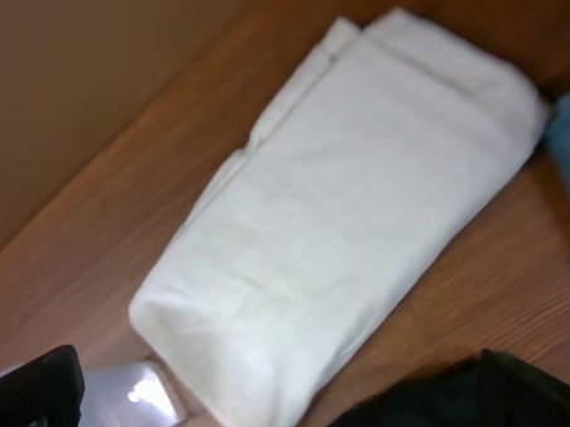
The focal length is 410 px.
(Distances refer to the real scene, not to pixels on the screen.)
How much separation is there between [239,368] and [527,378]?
0.849 ft

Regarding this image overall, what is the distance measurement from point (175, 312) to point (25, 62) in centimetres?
22.4

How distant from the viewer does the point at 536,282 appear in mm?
290

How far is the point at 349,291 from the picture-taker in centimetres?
29.7

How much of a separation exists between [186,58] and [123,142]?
0.110 meters

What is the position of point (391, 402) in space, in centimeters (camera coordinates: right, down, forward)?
(7.4, 13.1, 28.2)

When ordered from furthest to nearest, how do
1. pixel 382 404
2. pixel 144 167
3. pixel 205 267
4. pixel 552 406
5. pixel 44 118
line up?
pixel 144 167, pixel 44 118, pixel 205 267, pixel 382 404, pixel 552 406

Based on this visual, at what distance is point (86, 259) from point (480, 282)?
0.374 metres

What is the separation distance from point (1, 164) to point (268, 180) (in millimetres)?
255

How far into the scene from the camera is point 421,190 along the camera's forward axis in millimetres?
292

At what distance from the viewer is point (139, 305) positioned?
34.0 cm

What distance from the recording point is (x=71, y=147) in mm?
413

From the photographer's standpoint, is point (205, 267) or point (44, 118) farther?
point (44, 118)

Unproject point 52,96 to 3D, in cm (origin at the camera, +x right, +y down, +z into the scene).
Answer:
(-20.0, -10.0, 35.2)

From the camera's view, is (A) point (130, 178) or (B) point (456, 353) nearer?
(B) point (456, 353)

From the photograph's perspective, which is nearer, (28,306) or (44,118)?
(44,118)

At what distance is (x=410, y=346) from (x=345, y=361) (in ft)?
0.166

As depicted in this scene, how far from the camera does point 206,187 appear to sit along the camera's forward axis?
1.282ft

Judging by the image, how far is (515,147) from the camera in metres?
0.287

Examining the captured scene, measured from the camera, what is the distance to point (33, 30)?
0.297 m

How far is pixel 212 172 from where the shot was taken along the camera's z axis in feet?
1.283

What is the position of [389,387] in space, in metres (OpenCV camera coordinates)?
(0.081, 0.134, 0.312)

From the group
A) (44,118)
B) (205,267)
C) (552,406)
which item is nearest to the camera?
(552,406)
